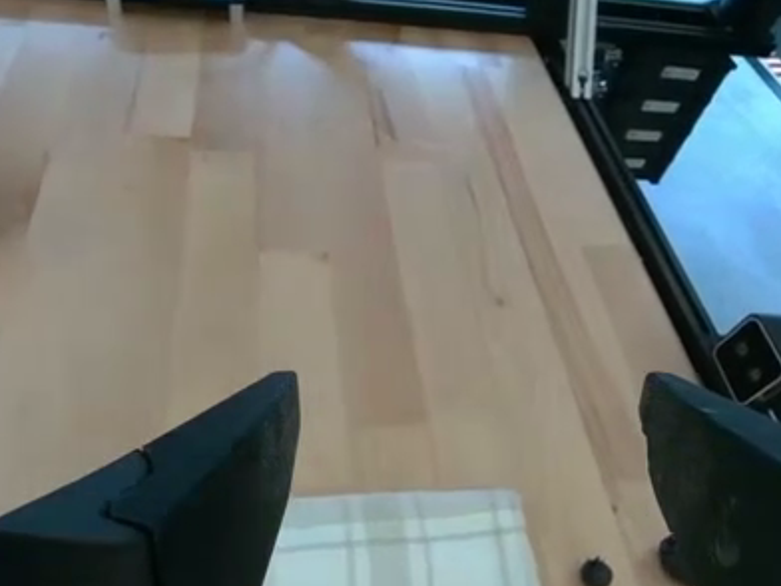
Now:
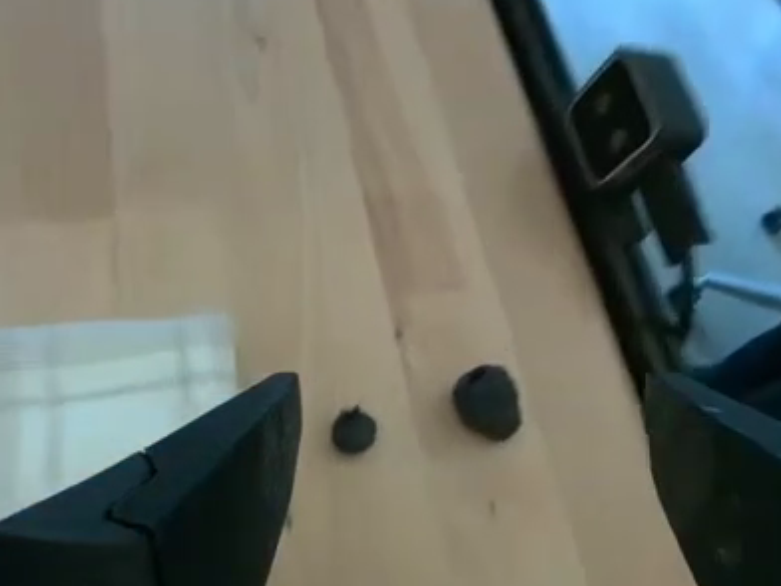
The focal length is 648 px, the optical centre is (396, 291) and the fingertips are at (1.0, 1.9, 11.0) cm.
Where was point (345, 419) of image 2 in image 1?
[590, 565]
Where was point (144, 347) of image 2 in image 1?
[472, 507]
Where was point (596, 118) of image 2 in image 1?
[737, 358]
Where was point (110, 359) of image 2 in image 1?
[452, 515]
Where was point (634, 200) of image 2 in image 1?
[770, 414]
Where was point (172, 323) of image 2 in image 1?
[485, 492]
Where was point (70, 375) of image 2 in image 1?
[432, 524]
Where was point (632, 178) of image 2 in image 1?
[767, 402]
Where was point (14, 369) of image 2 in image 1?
[402, 517]
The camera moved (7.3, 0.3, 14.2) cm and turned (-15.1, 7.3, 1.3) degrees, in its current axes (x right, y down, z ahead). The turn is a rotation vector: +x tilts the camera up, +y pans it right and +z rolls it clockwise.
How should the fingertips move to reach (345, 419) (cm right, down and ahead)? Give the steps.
In image 1: (590, 565)
Lens distortion: small
With the camera's turn undone = (590, 565) rotated by (15.1, -7.3, -1.3) degrees = (496, 372)
Disparity in x = 496 - 345 = 151 px
Pixels from centre = 496 - 396 = 100 px
Depth = (focal length * move right - pixels from centre * move ahead) / disparity = (648 * 7.3 - 100 * 14.2) / 151 = (4730.4 - 1420) / 151 = 3310.4 / 151 = 21.9 cm
Right of the camera = (x - centre x) * depth / focal length = (345 - 396) * 21.9 / 648 = -1.7 cm
Down from the camera = (y - centre y) * depth / focal length = (419 - 291) * 21.9 / 648 = 4.3 cm
Offset = (right, down, depth) - fingertips = (-1.7, 4.3, 21.9) - (1.0, 1.9, 11.0) = (-2.7, 2.4, 10.9) cm
Between the fingers? no
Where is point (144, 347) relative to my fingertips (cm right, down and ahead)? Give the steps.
In image 1: (472, 507)
Lens distortion: small
With the camera's turn undone = (472, 507) rotated by (15.1, -7.3, -1.3) degrees = (390, 327)
Disparity in x = 390 - 144 = 246 px
Pixels from centre = 390 - 396 = -6 px
Depth = (focal length * move right - pixels from centre * move ahead) / disparity = (648 * 7.3 - (-6) * 14.2) / 246 = (4730.4 - (-85.2)) / 246 = 4815.6 / 246 = 19.6 cm
Right of the camera = (x - centre x) * depth / focal length = (144 - 396) * 19.6 / 648 = -7.6 cm
Down from the camera = (y - centre y) * depth / focal length = (347 - 291) * 19.6 / 648 = 1.7 cm
Offset = (right, down, depth) - fingertips = (-7.6, 1.7, 19.6) - (1.0, 1.9, 11.0) = (-8.6, -0.2, 8.6) cm
Between the fingers? no
